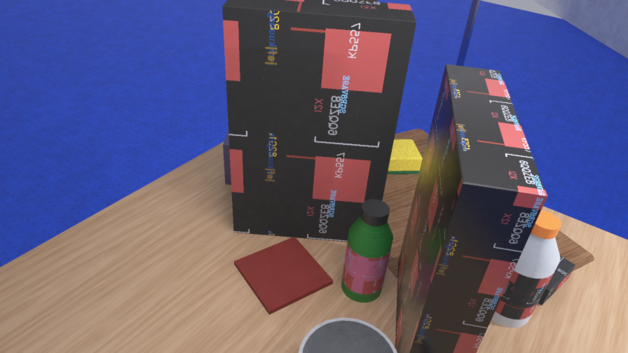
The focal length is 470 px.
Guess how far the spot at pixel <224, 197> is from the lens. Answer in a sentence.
From where the picture was taken, the spot at pixel <224, 197> is about 27.6 inches away.
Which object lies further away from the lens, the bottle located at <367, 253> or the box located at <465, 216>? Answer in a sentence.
Between the bottle located at <367, 253> and the box located at <465, 216>, the greater distance from the camera belongs to the bottle.
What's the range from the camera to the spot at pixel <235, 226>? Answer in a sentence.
Measured from the camera, the spot at pixel <235, 226> is 24.9 inches away.
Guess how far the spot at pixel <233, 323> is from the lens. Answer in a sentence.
Seen from the camera, the spot at pixel <233, 323> lies at a depth of 20.5 inches.
